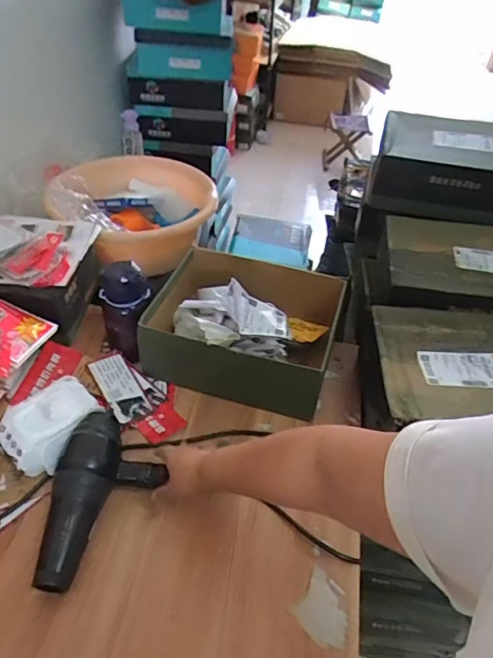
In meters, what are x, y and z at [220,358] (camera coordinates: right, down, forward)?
(-0.041, 0.048, 0.806)

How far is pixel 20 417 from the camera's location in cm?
75.7

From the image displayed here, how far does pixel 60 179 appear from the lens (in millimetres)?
1221

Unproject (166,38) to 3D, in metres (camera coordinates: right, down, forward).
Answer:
(-0.264, -0.961, 1.648)

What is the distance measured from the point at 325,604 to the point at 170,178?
1105 mm

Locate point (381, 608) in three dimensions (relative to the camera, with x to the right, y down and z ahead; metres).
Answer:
(0.288, 0.598, 1.063)

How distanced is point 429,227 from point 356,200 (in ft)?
1.91

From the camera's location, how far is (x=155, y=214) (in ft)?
4.28

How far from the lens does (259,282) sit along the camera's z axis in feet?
3.25

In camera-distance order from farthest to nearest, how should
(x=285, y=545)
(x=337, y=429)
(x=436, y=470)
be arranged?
(x=285, y=545)
(x=337, y=429)
(x=436, y=470)

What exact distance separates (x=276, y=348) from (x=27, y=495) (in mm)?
463

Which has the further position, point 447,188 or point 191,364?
point 447,188

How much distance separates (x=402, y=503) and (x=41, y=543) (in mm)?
524

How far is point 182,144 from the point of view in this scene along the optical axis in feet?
6.32

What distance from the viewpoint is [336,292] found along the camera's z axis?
0.96 m

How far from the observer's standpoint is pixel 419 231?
1.03m

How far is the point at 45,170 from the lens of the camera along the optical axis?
1439mm

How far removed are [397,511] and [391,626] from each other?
95.8cm

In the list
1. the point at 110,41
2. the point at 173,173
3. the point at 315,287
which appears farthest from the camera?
the point at 110,41

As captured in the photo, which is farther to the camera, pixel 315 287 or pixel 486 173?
pixel 486 173

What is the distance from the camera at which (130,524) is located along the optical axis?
69.9 centimetres

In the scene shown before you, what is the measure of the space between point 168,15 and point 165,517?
1530 millimetres
